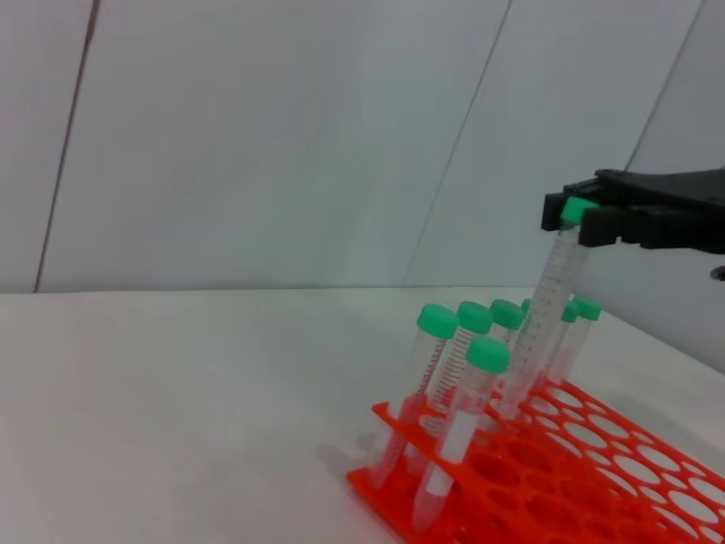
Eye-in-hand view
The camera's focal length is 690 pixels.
From where this photo was taken, how far away is the rack near [566, 475]?
Answer: 38.9 cm.
Estimate how far the point at [178, 450] lies from the point at [576, 258] in the physical scene.
Answer: 25.6 cm.
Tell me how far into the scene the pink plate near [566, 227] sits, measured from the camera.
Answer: I don't see the pink plate anywhere in the frame.
Taking depth into account, what's the distance between the point at [145, 142] and the point at [489, 184]?
Answer: 42.7 cm.
